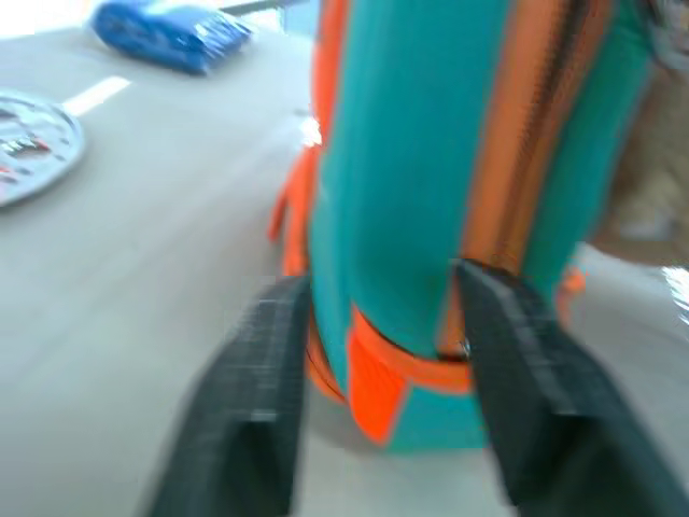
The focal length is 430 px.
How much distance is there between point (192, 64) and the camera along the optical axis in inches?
19.75

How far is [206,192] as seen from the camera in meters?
0.349

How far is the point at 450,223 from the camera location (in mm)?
106

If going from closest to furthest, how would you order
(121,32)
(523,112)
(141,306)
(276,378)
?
1. (276,378)
2. (523,112)
3. (141,306)
4. (121,32)

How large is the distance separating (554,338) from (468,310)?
30mm

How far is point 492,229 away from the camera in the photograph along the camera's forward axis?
0.105 metres

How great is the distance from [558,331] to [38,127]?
0.457 m

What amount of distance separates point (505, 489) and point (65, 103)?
1.672 ft

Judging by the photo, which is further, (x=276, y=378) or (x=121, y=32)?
(x=121, y=32)

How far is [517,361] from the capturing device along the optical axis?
0.220 ft

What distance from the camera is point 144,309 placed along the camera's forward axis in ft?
0.821

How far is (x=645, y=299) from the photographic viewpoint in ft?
1.085

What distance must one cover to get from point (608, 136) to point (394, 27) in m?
0.054

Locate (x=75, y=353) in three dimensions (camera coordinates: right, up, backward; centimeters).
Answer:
(-14.1, -5.0, -22.2)

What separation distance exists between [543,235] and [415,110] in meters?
0.047

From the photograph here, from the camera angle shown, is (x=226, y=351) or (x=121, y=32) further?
(x=121, y=32)

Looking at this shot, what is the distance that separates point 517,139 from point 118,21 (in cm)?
56.8

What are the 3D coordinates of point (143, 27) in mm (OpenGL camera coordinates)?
(-235, 271, -495)

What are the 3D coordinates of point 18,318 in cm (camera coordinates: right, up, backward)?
(-17.9, -3.3, -23.1)

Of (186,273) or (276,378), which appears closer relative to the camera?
(276,378)

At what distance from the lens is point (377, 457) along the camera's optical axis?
0.662 ft

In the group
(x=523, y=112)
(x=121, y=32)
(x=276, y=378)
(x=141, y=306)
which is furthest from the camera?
(x=121, y=32)

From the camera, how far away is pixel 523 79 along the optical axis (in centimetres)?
8.8
